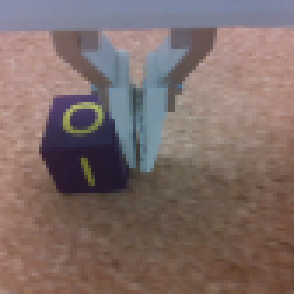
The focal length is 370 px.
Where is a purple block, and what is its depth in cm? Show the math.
Location: (82, 152)
Edges: (43, 143), (117, 143)
Span in the image = 117 − 43 = 74 px
Real span ≈ 3.4 cm
Distance = focal length × real span ÷ span in the image = 370 × 3.4 ÷ 74 = 17.0 cm
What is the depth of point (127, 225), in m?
0.166
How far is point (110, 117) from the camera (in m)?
0.173
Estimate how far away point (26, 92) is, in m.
0.235
